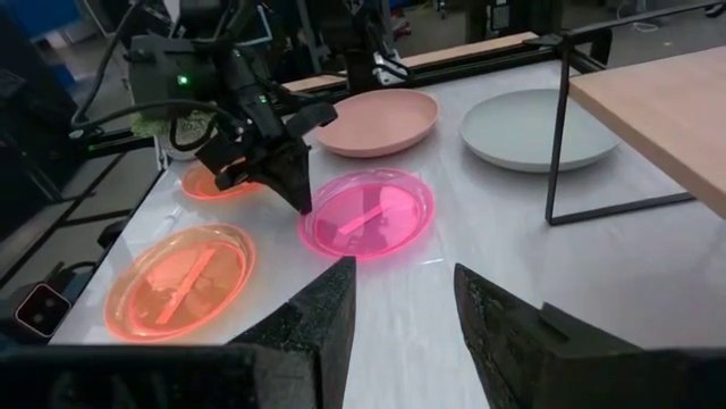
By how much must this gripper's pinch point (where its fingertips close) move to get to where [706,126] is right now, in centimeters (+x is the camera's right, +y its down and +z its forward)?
(18.0, -6.4, 9.6)

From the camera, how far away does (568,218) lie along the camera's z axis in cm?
36.3

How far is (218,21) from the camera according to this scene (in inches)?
14.82

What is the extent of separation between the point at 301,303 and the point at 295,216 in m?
0.389

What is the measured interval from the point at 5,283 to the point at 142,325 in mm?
2287

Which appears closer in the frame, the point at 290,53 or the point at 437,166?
the point at 437,166

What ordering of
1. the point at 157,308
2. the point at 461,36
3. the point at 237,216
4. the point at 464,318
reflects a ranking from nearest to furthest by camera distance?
the point at 464,318
the point at 157,308
the point at 237,216
the point at 461,36

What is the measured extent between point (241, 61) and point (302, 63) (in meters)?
2.771

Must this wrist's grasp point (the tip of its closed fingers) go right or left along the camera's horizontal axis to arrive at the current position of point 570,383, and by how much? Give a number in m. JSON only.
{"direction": "right", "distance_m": 0.019}

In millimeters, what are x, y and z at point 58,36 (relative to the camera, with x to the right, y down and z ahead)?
(-2788, -1540, 3316)

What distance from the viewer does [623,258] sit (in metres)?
0.320

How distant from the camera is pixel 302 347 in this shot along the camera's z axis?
2.31 inches

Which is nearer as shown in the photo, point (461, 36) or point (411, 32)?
point (461, 36)

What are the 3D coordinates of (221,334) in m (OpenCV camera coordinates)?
(-0.133, 0.117, 0.338)

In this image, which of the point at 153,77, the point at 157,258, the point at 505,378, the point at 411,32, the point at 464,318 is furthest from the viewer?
the point at 411,32

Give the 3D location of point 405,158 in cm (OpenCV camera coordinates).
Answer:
(5.4, -6.7, 50.9)

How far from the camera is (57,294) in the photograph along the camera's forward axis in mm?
391

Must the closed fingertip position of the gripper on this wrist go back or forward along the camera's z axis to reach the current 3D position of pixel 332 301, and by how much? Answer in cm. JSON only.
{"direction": "back", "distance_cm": 3.3}

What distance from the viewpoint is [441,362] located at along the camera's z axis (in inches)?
11.02

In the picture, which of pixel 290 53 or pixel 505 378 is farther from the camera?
pixel 290 53

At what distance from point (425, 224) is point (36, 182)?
118.28 inches

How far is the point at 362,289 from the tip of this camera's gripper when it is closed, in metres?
0.247

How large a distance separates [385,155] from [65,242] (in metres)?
2.375

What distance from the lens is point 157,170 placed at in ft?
2.055

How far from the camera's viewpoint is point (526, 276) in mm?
325

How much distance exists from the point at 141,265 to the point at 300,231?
187mm

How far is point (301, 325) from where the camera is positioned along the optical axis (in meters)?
0.066
